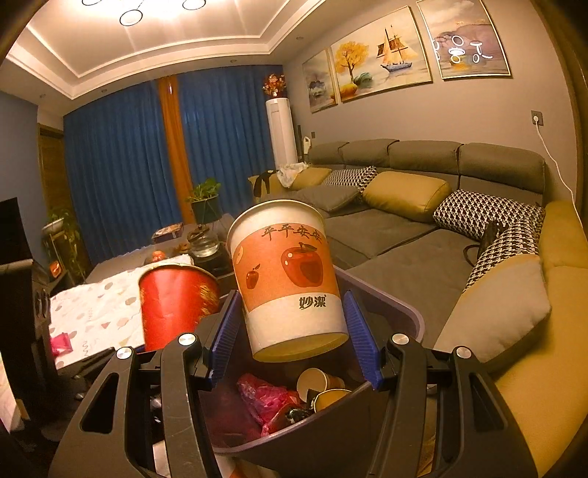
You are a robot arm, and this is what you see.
Prompt: How much further from the camera does point [378, 213] appear to be than the bin at [404, 313] (centimeters)? Tell me briefly.
Response: Close to 129cm.

Prompt: Work out which of the grey sofa at [404, 221] and the red cup at [173, 305] is closer to the camera. Tell me briefly.
Response: The nearer one is the red cup.

Prompt: Roughly how far is the grey sofa at [404, 221] from the red cup at [173, 305] in the actual scene (centimeters)? Tell me briefly.
Response: Roughly 142cm.

Prompt: Compute the depth of point [137, 246] in camera coordinates. [centimeters] Tell me briefly.
Response: Its depth is about 273cm.

Prompt: depth check: point [291, 371] beyond point [193, 164]?
Response: No.

Prompt: Going by depth from the camera, is point [305, 127] the nearer one relative to point [265, 256]?
Response: No.

Prompt: Give me the range from the camera to point [161, 217]. [centimeters] Tell me briefly.
Response: Roughly 281cm from the viewpoint.

